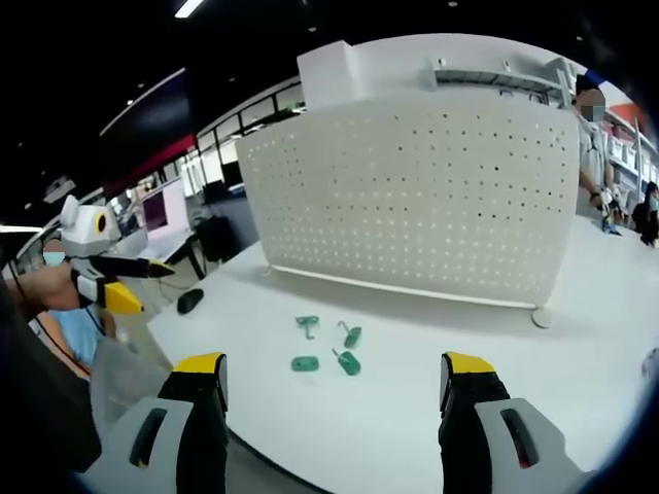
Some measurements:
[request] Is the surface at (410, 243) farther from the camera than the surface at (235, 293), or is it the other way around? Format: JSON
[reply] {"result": "surface at (235, 293)"}
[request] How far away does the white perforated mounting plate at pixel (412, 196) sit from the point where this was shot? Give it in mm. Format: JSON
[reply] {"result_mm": 334}
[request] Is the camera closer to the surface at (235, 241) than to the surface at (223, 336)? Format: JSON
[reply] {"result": false}
